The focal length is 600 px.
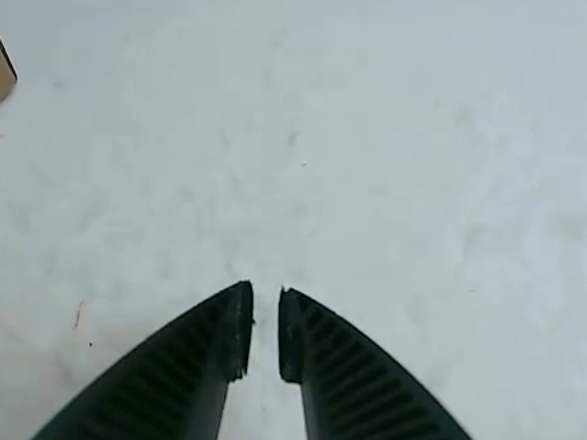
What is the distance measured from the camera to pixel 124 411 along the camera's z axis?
96 mm

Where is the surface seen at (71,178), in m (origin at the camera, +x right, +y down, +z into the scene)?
(-0.086, -0.016, 0.234)

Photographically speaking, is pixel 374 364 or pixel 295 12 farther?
pixel 295 12

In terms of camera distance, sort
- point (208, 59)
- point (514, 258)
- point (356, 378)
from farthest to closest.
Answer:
point (208, 59) → point (514, 258) → point (356, 378)

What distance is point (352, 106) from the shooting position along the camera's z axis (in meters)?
0.252

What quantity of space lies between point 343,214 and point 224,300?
9.3cm

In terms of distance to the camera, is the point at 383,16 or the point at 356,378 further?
the point at 383,16

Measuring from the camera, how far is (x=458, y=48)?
0.892 feet

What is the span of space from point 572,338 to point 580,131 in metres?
0.093

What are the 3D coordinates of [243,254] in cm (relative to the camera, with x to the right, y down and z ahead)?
(-1.8, 1.2, 21.0)

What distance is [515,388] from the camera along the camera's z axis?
0.583 feet

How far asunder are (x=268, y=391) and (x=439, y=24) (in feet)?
0.626

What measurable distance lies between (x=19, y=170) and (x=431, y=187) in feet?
0.523

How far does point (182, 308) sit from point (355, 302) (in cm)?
5.7

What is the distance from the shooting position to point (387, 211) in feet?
0.717

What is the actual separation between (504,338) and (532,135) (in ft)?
0.300

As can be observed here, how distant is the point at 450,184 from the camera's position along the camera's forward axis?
0.225 meters

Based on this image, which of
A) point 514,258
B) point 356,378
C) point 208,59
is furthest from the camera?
point 208,59

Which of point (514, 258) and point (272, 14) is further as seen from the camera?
point (272, 14)

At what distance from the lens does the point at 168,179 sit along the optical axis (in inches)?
9.11

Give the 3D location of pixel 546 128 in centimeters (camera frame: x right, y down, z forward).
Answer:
(10.0, -3.6, 24.0)

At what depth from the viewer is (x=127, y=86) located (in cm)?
26.5

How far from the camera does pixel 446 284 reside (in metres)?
0.199
